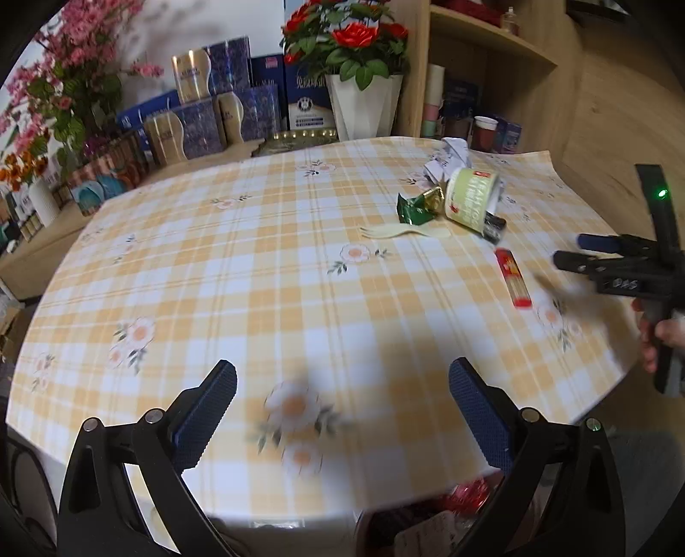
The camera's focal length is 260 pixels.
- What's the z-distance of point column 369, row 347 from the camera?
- About 20.4 cm
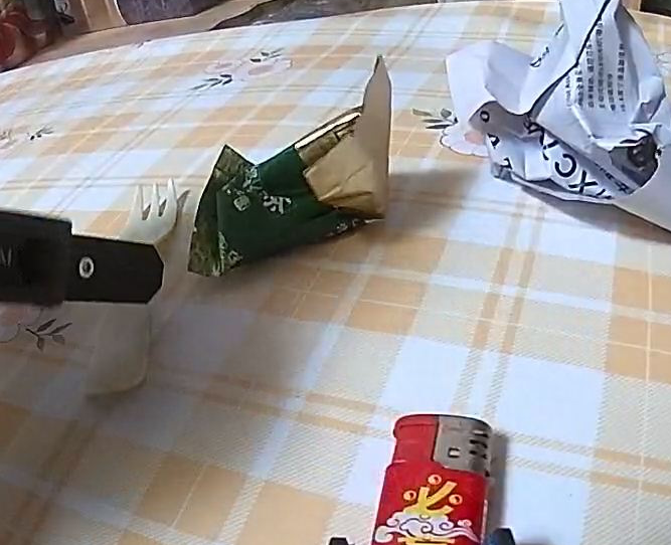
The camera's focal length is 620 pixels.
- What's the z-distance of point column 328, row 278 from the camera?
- About 20.2 cm
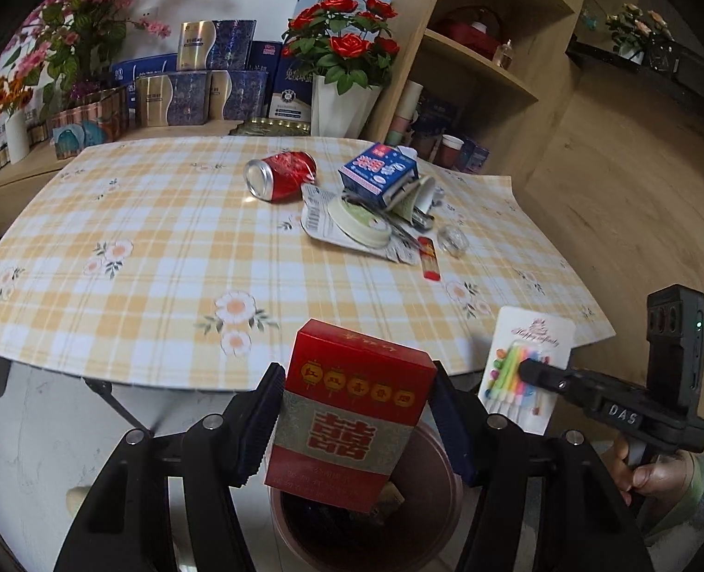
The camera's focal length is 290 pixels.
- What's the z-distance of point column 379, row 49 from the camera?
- About 50.6 cm
